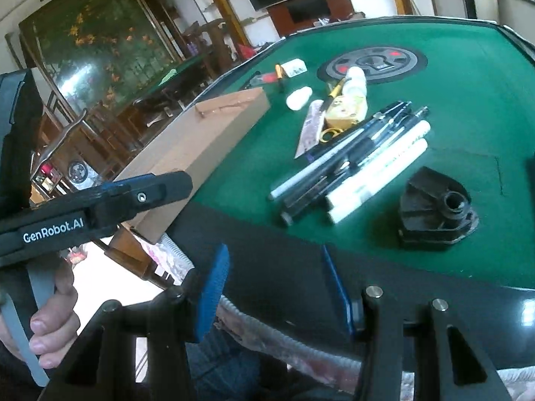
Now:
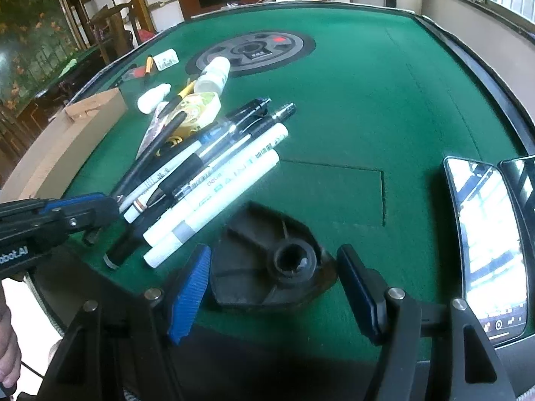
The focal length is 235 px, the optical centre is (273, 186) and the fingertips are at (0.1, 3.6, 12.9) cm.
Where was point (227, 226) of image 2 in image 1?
[408, 183]
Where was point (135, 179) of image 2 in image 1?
[308, 157]
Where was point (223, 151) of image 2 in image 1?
[386, 138]
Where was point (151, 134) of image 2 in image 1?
[313, 124]
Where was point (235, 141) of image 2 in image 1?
[393, 131]
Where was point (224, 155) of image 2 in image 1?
[388, 140]
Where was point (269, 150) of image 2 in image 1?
[419, 139]
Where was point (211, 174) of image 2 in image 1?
[381, 152]
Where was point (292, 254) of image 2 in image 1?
[453, 201]
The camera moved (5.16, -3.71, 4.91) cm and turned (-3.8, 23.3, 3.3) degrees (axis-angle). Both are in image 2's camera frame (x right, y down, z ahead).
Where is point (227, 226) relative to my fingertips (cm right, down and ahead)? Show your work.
In image 1: (408, 183)
Lens distortion: too large to triangulate
Depth by eye ~ 13.0 cm
Right of the camera = (x - centre x) * depth / focal length = (227 - 273) * 13.0 / 235 = -2.5 cm
Down from the camera = (y - centre y) * depth / focal length = (226 - 186) * 13.0 / 235 = 2.2 cm
Offset = (right, down, depth) - fingertips = (-2.5, 2.2, 13.0) - (0.1, 3.6, 12.9) = (-2.6, -1.4, 0.1) cm
Is that point where the fingertips would close? maybe
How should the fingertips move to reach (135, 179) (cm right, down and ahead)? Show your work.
In image 1: (308, 157)
Lens distortion: too large to triangulate
Depth by eye ~ 15.5 cm
Right of the camera ~ -10.5 cm
Down from the camera ~ -0.5 cm
Offset = (right, down, depth) - fingertips = (-10.5, -0.5, 15.5) - (0.1, 3.6, 12.9) = (-10.6, -4.1, 2.6) cm
Is that point where the fingertips would close? no
